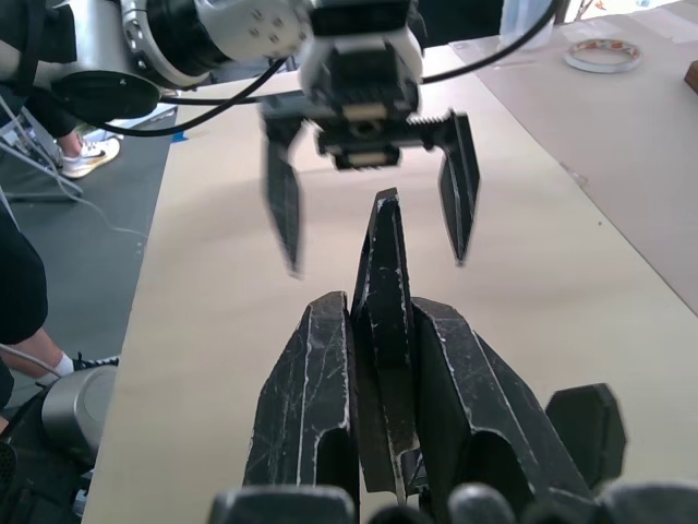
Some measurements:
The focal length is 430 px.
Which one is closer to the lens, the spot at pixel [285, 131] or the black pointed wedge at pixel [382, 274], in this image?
The black pointed wedge at pixel [382, 274]
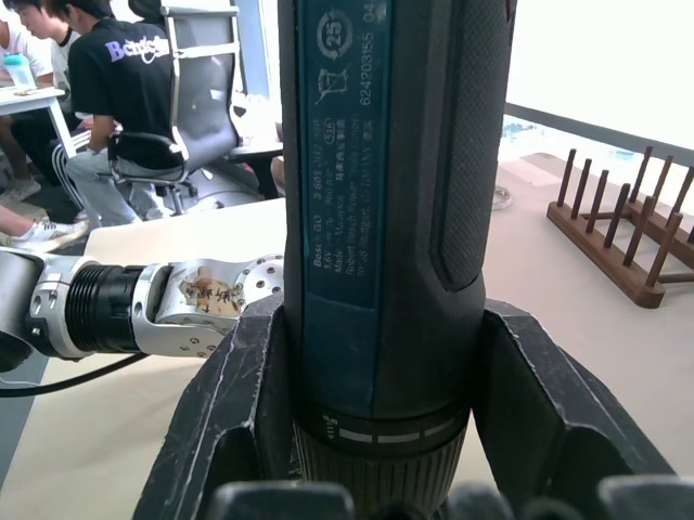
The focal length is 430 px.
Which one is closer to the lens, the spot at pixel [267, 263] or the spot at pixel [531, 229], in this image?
The spot at pixel [267, 263]
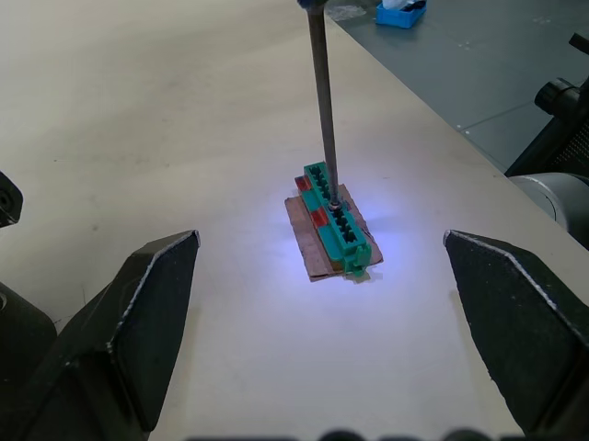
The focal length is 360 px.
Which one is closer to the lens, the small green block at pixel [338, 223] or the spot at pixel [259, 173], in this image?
The small green block at pixel [338, 223]
